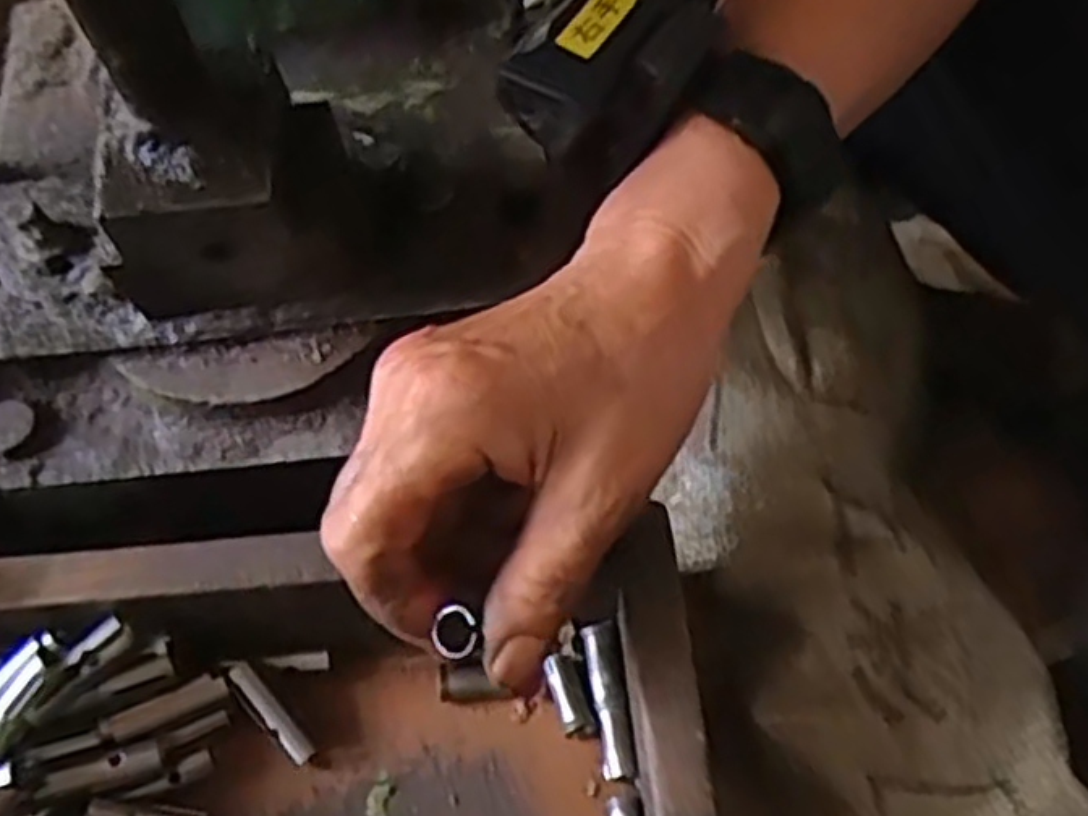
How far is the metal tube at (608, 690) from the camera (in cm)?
33.7
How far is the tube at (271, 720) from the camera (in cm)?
33.4
